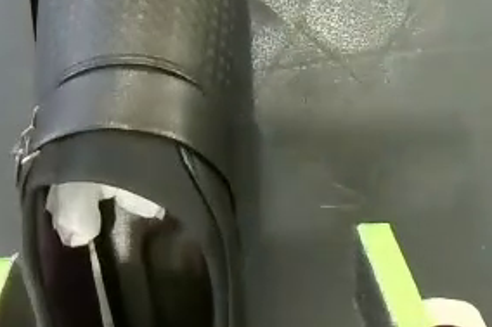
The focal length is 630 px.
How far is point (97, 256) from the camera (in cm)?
24.8
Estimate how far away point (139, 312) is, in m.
0.24
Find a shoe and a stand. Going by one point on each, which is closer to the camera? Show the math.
Shoe: at (142, 18), depth ≈ 20.8 cm
Stand: at (383, 37), depth ≈ 25.3 cm
Comparison: 20.8 < 25.3
Closer to the camera: shoe
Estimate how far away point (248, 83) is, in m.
0.27
